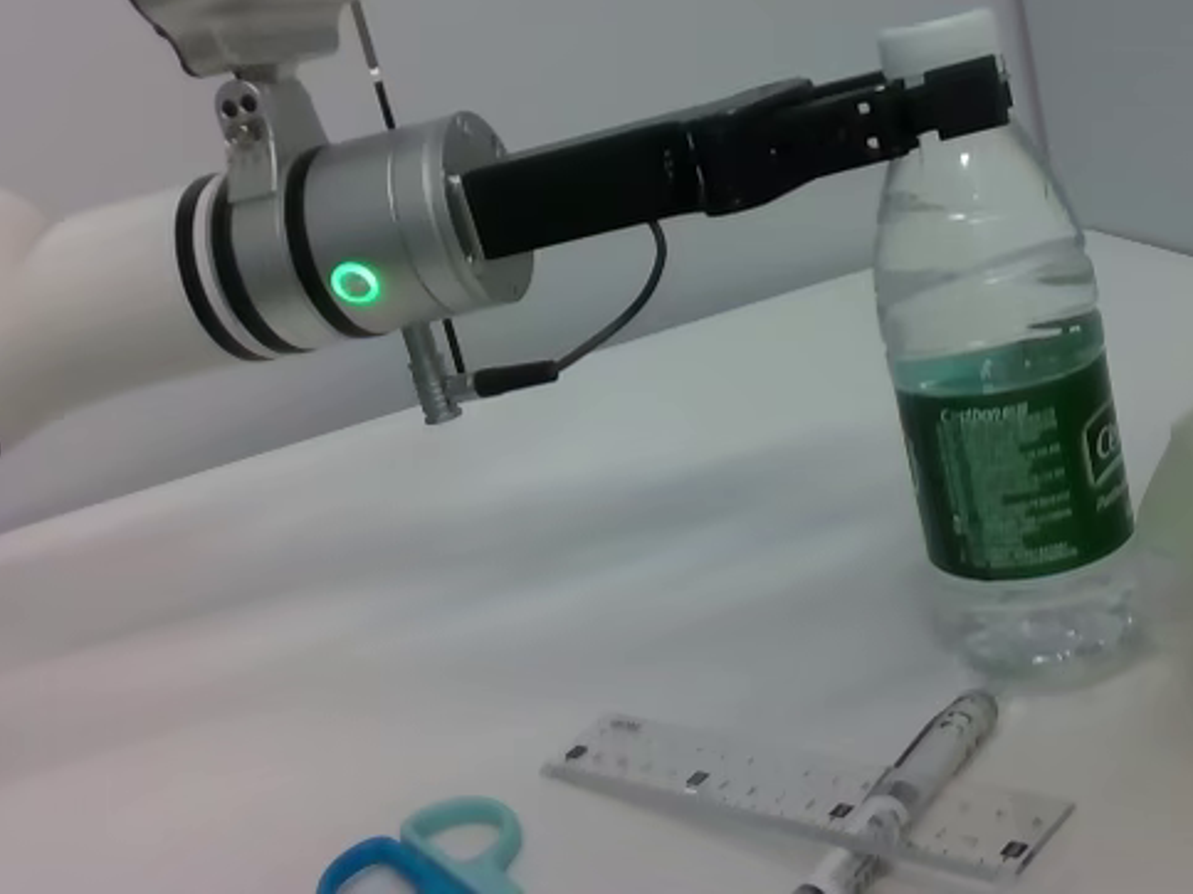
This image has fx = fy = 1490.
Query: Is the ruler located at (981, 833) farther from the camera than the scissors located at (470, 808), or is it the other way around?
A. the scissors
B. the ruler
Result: A.
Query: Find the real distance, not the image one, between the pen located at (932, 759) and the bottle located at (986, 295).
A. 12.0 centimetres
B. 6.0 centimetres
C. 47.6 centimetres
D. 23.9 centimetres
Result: A.
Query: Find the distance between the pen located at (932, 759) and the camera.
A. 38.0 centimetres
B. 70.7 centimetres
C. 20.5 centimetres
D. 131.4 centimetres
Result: A.
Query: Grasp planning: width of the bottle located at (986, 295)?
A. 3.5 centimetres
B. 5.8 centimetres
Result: B.
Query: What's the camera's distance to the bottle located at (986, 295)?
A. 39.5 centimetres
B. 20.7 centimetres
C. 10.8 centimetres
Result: A.
